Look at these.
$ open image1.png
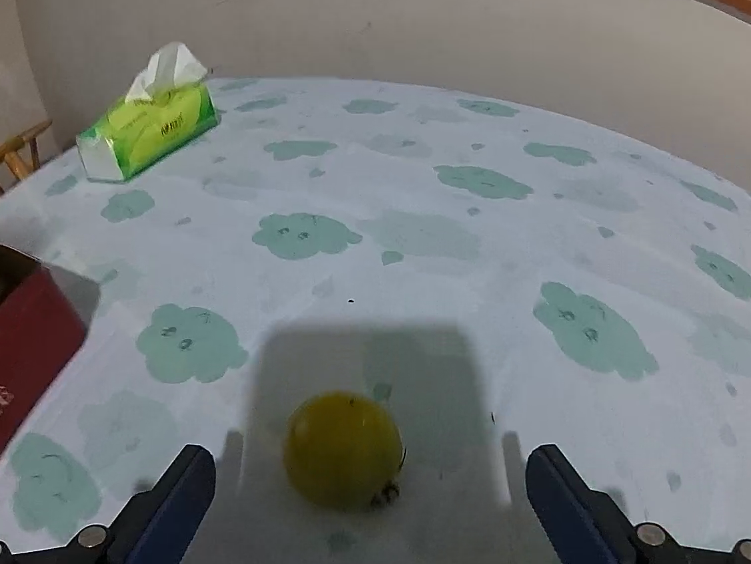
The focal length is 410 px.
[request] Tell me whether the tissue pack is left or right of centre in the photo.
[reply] Left.
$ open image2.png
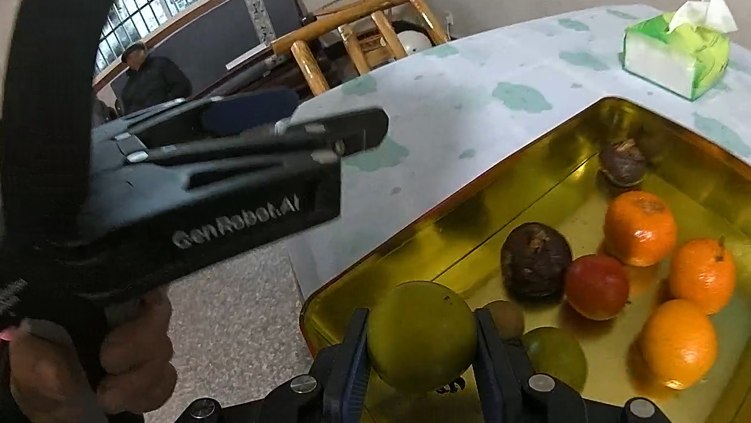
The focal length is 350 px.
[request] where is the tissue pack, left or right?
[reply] Right.
